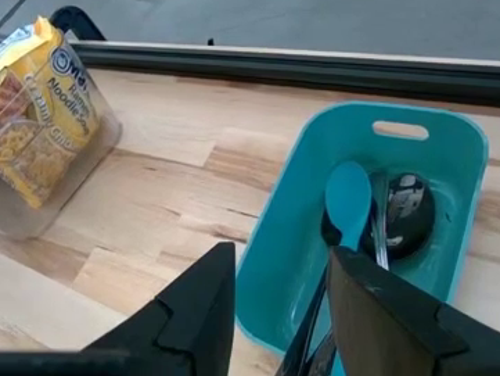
Input: In the photo, does the blue spoon at (346, 192) sit to the right or to the left of the fingertips?
(a) right
(b) left
Output: a
Input: With the gripper held fixed, is a leftward move what the teal bin at (399, 138) needs to line up with it?
(a) Yes
(b) No
Output: a
Input: Would 8 centimeters of travel straight ahead put the fingertips further forward than the blue spoon at (346, 192)?
(a) No
(b) Yes
Output: a
